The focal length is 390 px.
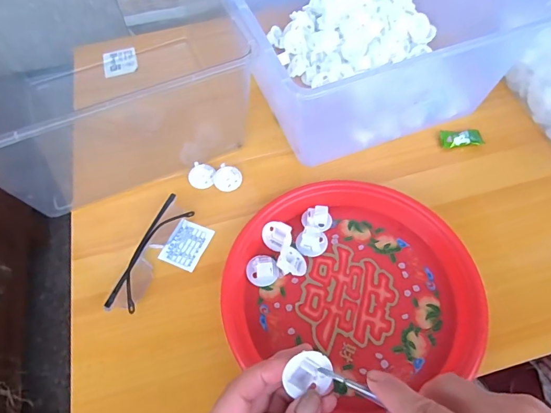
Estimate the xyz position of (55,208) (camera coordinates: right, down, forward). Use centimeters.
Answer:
(-25.6, 0.3, 45.3)

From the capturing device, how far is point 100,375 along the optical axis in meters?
0.357

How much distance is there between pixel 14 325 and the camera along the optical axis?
0.740 metres

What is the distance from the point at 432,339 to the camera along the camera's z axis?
36.3 centimetres

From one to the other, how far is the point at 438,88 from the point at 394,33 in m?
0.100

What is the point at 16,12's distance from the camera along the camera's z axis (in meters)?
0.595

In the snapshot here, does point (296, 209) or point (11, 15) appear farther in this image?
point (11, 15)

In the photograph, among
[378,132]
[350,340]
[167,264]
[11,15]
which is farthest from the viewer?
[11,15]

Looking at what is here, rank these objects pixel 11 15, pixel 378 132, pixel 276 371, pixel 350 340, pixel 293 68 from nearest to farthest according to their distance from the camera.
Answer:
1. pixel 276 371
2. pixel 350 340
3. pixel 378 132
4. pixel 293 68
5. pixel 11 15

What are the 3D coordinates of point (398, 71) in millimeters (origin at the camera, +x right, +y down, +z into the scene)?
(160, -176, 508)

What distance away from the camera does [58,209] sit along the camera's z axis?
45.3cm

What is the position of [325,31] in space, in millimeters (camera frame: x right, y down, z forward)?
(69, -241, 538)

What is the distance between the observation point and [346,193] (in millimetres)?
428

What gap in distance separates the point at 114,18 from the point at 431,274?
61.8 cm

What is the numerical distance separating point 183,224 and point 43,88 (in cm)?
32.3

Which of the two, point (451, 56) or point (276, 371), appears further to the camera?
point (451, 56)

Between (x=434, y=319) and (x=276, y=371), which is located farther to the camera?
(x=434, y=319)

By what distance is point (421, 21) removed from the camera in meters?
0.529

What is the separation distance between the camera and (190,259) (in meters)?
0.415

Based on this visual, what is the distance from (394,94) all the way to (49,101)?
0.475 m

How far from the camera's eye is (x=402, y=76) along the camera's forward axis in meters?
0.504

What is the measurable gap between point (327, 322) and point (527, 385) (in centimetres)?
62.8
